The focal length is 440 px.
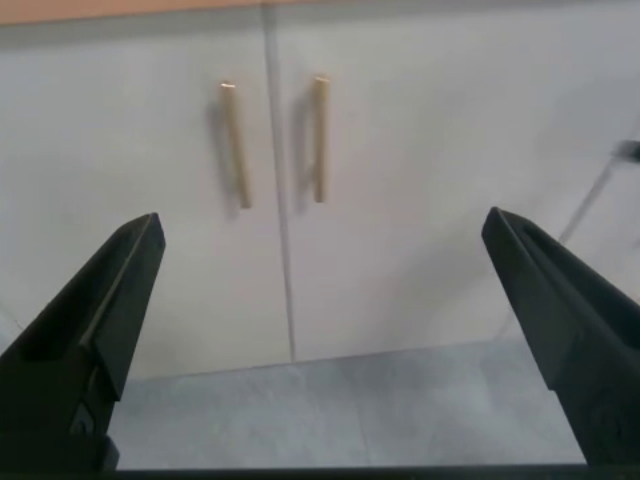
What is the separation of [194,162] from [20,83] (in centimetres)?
16.8

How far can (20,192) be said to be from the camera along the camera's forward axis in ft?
1.471

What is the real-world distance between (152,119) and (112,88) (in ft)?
0.145

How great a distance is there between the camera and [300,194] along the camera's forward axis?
50.8 centimetres

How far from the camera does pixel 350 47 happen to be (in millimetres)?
382

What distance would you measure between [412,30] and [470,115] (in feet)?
0.394

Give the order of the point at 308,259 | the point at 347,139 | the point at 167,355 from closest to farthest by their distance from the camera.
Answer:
the point at 347,139 < the point at 308,259 < the point at 167,355

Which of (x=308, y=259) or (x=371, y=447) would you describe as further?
(x=371, y=447)

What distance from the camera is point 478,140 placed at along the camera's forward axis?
0.483m

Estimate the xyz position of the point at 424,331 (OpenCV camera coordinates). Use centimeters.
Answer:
(19.4, 17.1, 81.3)

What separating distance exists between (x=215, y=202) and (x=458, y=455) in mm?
706

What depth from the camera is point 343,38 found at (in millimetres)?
374

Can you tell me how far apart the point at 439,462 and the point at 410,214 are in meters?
0.558

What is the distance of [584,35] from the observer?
1.327ft

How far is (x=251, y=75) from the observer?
389 millimetres

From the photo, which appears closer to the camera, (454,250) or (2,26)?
(2,26)

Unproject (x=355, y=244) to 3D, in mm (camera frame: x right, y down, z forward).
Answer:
(47, 7, 594)

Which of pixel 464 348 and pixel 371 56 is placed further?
pixel 464 348

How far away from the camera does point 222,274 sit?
0.604m

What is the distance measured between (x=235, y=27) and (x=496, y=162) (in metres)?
0.328

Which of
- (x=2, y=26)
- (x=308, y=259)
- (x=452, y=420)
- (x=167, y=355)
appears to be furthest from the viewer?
(x=452, y=420)

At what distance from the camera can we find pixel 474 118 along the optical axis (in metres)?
0.458

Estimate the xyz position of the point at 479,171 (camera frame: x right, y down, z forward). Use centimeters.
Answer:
(18.7, -8.1, 51.8)
